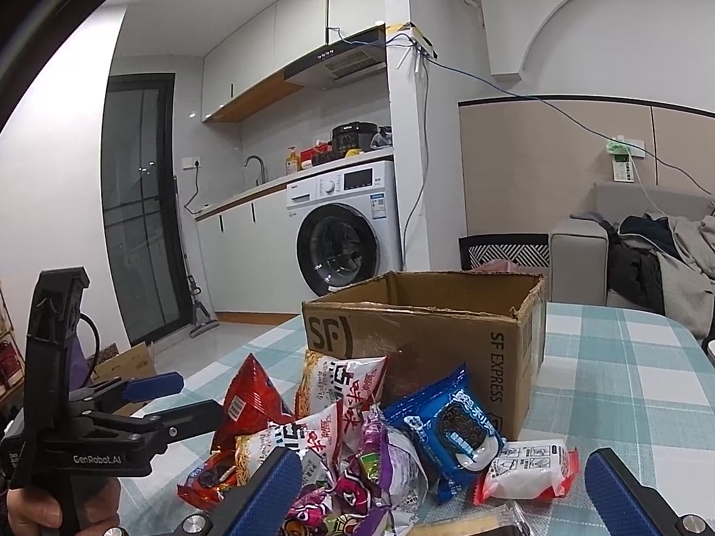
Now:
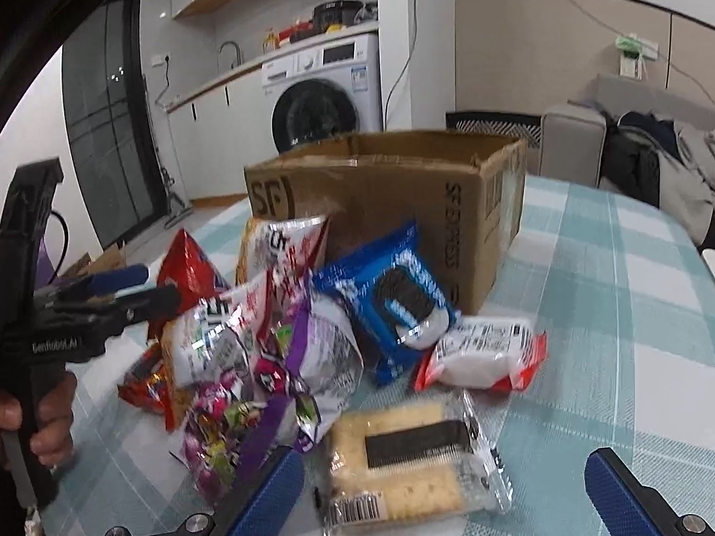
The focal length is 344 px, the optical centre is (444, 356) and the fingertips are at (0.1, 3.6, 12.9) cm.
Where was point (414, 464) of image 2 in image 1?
out of view
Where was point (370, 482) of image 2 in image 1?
out of view
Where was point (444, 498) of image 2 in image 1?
out of view
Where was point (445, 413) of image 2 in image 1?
[501, 520]
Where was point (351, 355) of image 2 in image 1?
[418, 478]
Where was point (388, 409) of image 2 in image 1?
[452, 521]
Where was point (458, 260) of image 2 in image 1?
[502, 395]
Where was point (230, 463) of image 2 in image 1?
out of view
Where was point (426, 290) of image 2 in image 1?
[479, 422]
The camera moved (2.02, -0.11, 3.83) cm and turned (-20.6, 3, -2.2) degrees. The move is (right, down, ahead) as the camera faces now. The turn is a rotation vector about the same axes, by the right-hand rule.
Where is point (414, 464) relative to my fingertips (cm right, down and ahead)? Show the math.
Match in image 1: out of view, so can't triangulate
Depth by eye ≈ 14.4 cm
Right of the camera ≈ -1.3 cm
Down from the camera ≈ 4.7 cm
From the fingertips = (right, down, depth) − fingertips = (-1.3, 4.7, 14.4) − (0.1, 3.6, 12.9) = (-1.4, 1.1, 1.5) cm
Between the fingers? maybe
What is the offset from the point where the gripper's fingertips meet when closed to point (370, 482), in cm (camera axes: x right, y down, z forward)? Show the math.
Match in image 1: out of view, so can't triangulate
Depth by eye ≈ 13.8 cm
Right of the camera ≈ -3.2 cm
Down from the camera ≈ 5.4 cm
From the fingertips = (right, down, depth) − fingertips = (-3.2, 5.4, 13.8) − (0.1, 3.6, 12.9) = (-3.3, 1.8, 0.9) cm
Between the fingers? no
